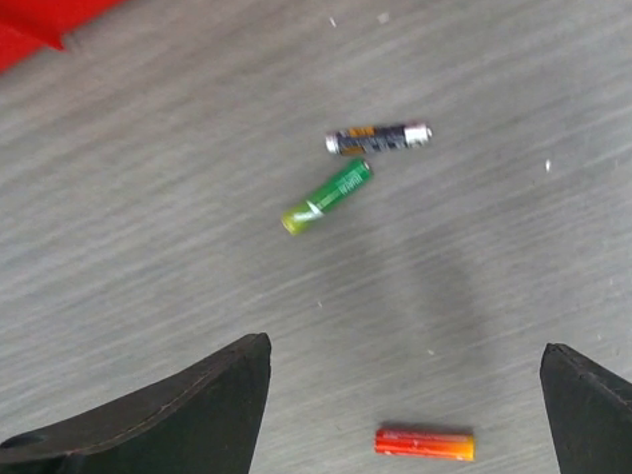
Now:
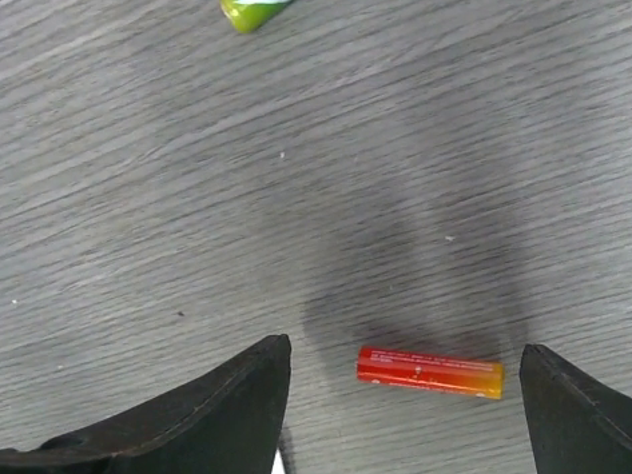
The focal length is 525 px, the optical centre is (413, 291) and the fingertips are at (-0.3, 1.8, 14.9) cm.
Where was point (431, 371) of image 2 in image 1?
[425, 443]
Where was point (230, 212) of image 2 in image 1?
[286, 343]
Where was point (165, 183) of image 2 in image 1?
[243, 326]
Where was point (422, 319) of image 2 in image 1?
[418, 408]
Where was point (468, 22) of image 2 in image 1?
[447, 213]
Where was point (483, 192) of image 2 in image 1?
[455, 321]
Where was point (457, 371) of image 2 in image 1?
[443, 443]
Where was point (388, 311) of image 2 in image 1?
[394, 403]
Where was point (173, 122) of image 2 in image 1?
[250, 287]
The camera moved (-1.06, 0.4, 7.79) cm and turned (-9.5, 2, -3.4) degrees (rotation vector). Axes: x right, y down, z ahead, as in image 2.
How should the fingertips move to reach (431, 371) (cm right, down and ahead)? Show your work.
In image 1: (425, 443)
Lens distortion: small
With the camera's turn undone = (425, 443) rotated by (9.5, -2, 3.4) degrees = (400, 352)
Shift in x = 400 - 431 = -31 px
Pixels from centre = 400 - 413 = -13 px
Depth = (focal length × move right - pixels from centre × move ahead) / shift = (525 × (-1.06) - (-13) × 7.79) / (-31) = (-556.5 - (-101.27)) / (-31) = -455.23 / (-31) = 14.7 cm
Right of the camera = (x - centre x) × depth / focal length = (431 - 413) × 14.7 / 525 = 0.5 cm
Down from the camera = (y - centre y) × depth / focal length = (371 - 291) × 14.7 / 525 = 2.2 cm
From the fingertips = (right, down, depth) - fingertips = (0.5, 2.2, 14.7) - (-0.3, 1.8, 14.9) = (0.8, 0.4, -0.2) cm
If I closed now, would that point be between the fingertips? yes
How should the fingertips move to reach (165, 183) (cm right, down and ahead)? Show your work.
In image 1: (243, 326)
Lens distortion: small
With the camera's turn undone = (243, 326) rotated by (9.5, -2, 3.4) degrees = (222, 228)
Shift in x = 222 - 165 = 57 px
Pixels from centre = 222 - 413 = -191 px
Depth = (focal length × move right - pixels from centre × move ahead) / shift = (525 × (-1.06) - (-191) × 7.79) / 57 = (-556.5 - (-1487.89)) / 57 = 931.39 / 57 = 16.3 cm
Right of the camera = (x - centre x) × depth / focal length = (165 - 413) × 16.3 / 525 = -7.7 cm
Down from the camera = (y - centre y) × depth / focal length = (183 - 291) × 16.3 / 525 = -3.4 cm
From the fingertips = (right, down, depth) - fingertips = (-7.7, -3.4, 16.3) - (-0.3, 1.8, 14.9) = (-7.4, -5.2, 1.4) cm
If I closed now, would that point be between the fingertips? no
